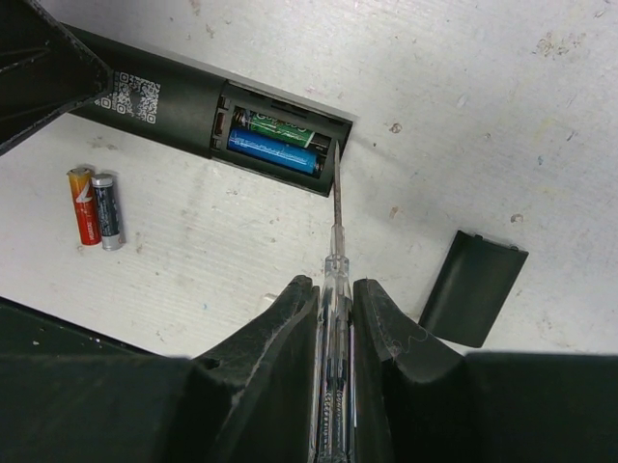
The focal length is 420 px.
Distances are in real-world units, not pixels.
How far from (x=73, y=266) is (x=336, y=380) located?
215 mm

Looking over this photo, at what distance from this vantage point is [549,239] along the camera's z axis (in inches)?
8.23

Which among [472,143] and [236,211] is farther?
[236,211]

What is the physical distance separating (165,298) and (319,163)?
0.133 m

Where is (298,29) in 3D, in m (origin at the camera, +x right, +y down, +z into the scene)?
(-0.004, -0.091, 0.189)

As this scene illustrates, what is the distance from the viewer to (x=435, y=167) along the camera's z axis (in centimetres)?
20.4

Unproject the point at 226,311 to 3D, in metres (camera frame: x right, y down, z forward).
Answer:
(-0.050, 0.049, 0.261)

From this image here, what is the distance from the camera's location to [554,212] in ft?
0.665

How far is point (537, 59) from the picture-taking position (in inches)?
6.95

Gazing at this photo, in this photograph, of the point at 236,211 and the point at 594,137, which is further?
the point at 236,211

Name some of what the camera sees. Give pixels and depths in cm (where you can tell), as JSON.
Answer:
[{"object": "green battery", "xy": [276, 127], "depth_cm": 19.7}, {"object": "black remote", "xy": [178, 101], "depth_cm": 19.6}, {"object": "black cover plate", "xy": [472, 286], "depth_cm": 22.0}, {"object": "clear-handled screwdriver", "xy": [336, 242]}]

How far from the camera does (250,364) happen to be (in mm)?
71

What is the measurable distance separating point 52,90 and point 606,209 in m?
0.254

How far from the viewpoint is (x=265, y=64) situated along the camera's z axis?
19.7 centimetres

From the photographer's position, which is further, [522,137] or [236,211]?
[236,211]

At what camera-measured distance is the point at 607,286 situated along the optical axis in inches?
8.44

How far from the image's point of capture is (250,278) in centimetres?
24.8
